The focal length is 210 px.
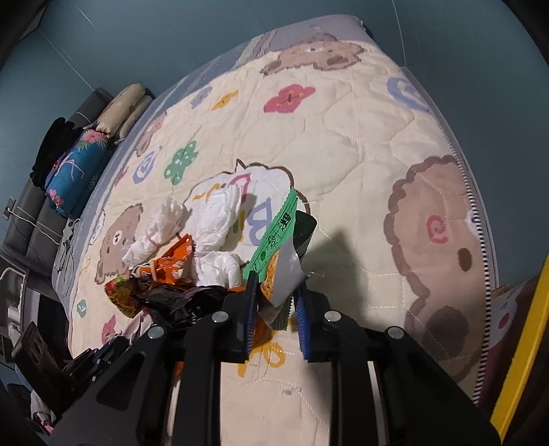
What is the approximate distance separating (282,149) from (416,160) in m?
0.152

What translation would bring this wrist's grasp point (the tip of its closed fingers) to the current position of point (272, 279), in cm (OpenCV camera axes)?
(-0.3, -1.0, -3.4)

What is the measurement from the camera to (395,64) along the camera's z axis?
0.840ft

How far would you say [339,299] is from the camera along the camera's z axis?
0.468 feet

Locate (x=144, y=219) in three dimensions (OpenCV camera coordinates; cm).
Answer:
(-25.1, -0.7, 34.8)

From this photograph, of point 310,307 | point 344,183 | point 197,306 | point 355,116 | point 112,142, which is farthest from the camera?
point 112,142

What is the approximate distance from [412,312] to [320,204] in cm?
11.9

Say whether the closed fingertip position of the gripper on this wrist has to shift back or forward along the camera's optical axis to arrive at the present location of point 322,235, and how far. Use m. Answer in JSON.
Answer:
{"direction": "forward", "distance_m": 0.044}

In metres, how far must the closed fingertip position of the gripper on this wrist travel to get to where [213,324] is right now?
0.061

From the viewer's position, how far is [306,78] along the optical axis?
0.962 ft

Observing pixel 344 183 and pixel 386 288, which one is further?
pixel 344 183

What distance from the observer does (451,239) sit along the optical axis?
0.119 meters

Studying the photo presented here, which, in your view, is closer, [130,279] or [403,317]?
[403,317]

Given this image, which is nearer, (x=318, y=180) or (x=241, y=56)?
(x=318, y=180)

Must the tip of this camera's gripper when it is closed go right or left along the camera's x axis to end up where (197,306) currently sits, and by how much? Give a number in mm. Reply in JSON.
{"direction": "left", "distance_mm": 60}

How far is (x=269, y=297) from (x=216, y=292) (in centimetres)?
5.9

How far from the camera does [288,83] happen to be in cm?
30.7

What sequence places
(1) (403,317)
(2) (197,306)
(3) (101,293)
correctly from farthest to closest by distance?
(3) (101,293) > (2) (197,306) > (1) (403,317)

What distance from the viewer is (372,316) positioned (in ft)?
0.408

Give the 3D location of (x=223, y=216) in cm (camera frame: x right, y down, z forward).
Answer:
(-5.2, -0.6, 20.8)

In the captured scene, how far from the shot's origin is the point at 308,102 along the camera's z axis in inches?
10.26

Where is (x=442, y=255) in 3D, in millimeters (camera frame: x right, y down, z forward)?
(121, 24, 117)

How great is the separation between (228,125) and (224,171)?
4.39 inches

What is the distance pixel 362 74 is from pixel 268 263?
0.317m

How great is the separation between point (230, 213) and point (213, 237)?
30 millimetres

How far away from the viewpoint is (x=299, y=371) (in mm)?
129

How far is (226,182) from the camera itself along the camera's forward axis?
10.54 inches
